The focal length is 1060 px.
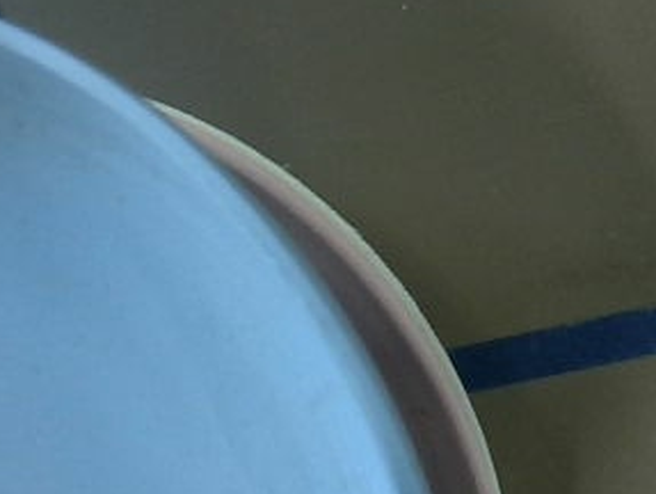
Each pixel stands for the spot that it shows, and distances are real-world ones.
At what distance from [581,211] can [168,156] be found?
0.084 meters

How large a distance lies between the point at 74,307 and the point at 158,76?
0.062 metres

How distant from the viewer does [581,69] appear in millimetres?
207

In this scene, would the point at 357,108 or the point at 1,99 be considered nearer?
the point at 1,99

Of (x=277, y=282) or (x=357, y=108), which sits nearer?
(x=277, y=282)

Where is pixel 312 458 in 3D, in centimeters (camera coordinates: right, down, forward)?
(-0.3, 3.6, 17.8)

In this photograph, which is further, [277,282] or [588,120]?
[588,120]

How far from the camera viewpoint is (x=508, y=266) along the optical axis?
0.215 m

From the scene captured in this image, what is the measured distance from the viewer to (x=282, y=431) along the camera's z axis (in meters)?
0.180

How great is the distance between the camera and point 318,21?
0.218 metres

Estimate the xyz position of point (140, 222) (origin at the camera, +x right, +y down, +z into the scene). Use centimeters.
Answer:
(-3.2, -0.4, 18.1)

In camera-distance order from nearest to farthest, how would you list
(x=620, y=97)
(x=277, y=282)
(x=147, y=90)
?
(x=277, y=282)
(x=620, y=97)
(x=147, y=90)

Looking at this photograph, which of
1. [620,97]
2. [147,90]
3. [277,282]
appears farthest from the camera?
[147,90]

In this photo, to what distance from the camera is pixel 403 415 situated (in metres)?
0.190

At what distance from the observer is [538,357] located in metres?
0.215

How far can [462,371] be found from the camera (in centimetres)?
21.9

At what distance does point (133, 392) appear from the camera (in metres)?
0.186

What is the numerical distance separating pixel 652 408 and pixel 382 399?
0.070m

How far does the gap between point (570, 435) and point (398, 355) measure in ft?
0.163

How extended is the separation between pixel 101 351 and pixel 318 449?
0.042 meters

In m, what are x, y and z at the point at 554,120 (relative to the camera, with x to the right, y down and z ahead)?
(0.045, -0.025, 0.209)

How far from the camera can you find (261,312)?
0.179 m

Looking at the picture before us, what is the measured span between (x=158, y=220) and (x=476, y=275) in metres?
0.069
